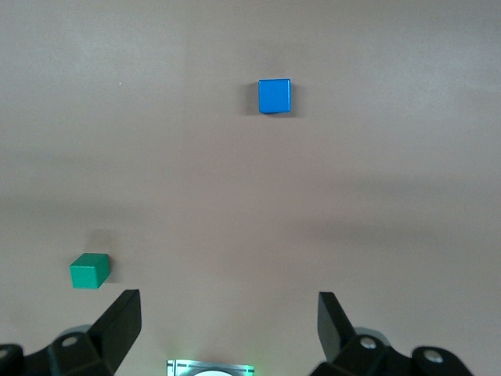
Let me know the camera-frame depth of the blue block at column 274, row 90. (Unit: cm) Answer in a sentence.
Measured from the camera, the blue block at column 274, row 90 is 46.6 cm away.
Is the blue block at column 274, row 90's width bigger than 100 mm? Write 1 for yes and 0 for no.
0
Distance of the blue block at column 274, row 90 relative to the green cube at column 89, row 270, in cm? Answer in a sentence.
The 3D distance between the green cube at column 89, row 270 and the blue block at column 274, row 90 comes to 46.3 cm.
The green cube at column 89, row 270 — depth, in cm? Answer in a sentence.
The distance between the lens and the green cube at column 89, row 270 is 56.0 cm.
